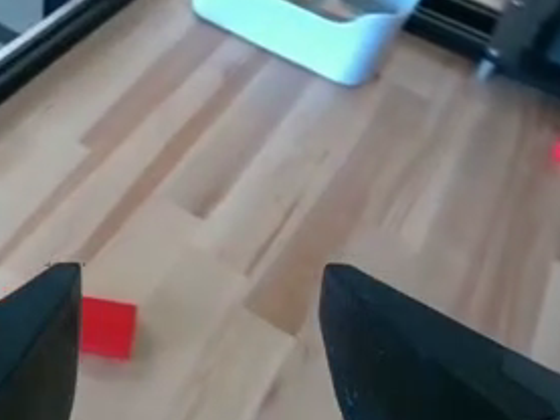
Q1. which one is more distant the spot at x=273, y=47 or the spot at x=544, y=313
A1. The spot at x=273, y=47

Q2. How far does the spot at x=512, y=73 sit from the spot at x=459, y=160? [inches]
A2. 5.5 inches

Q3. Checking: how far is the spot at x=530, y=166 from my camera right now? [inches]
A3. 23.3 inches

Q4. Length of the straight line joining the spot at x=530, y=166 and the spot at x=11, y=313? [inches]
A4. 22.3 inches

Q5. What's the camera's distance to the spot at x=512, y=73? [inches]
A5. 25.9 inches

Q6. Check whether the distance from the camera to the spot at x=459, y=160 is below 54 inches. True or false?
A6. True

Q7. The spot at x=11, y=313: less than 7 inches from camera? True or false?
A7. True

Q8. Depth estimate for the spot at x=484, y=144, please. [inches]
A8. 23.4 inches

